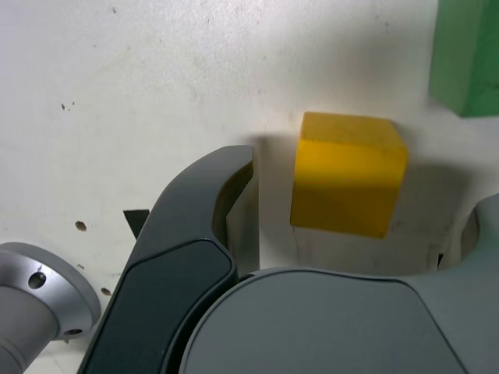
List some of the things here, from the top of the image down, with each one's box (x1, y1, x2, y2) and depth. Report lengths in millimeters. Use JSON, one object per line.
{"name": "green block", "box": [430, 0, 499, 117], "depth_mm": 96}
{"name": "yellow block", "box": [290, 112, 408, 238], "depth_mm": 115}

